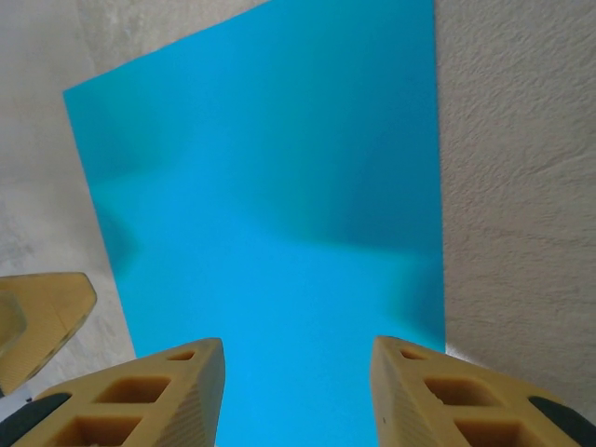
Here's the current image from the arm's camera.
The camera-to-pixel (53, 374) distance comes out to 16.7 inches.
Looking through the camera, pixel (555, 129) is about 2.7 inches away.
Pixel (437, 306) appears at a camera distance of 3.7 inches.
